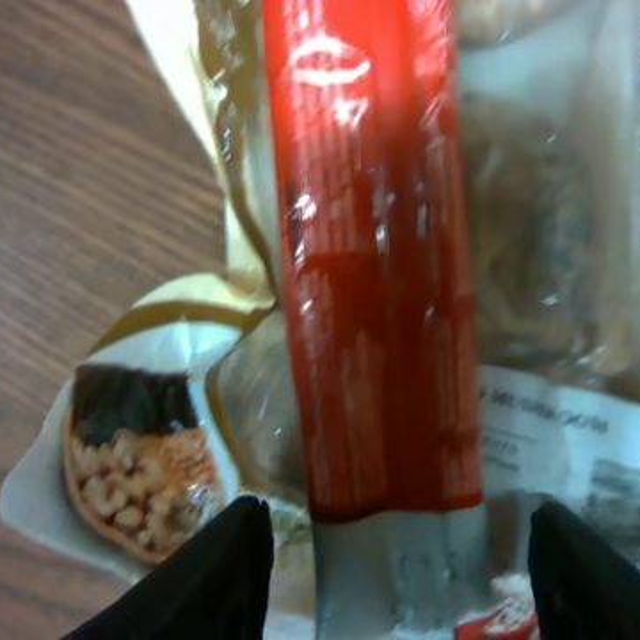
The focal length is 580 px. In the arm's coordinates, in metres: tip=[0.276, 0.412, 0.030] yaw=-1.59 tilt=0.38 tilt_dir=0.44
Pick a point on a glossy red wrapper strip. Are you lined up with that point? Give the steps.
Glossy red wrapper strip: pixel (361, 54)
Going straight down, the gripper lands at: (404, 529)
Offset right in the image: about -0.006 m
Offset up in the image: about 0.074 m
Image right, in the arm's axes = (cos(yaw), sin(yaw)) = (cos(-1.59), sin(-1.59)) = (-0.019, -1.000)
Image up, in the arm's axes = (-sin(yaw), cos(yaw)) = (1.000, -0.019)
Move = offset right * image right + offset up * image up = -0.006 * (-0.019, -1.000) + 0.074 * (1.000, -0.019) = (0.074, 0.005) m
Goal = tip + move = (0.276, 0.412) + (0.074, 0.005) = (0.350, 0.417) m
Distance to move = sqrt(0.074^2 + 0.005^2) = 0.074 m
Lined up (within 0.02 m)? 0.074 >= 0.02, so no
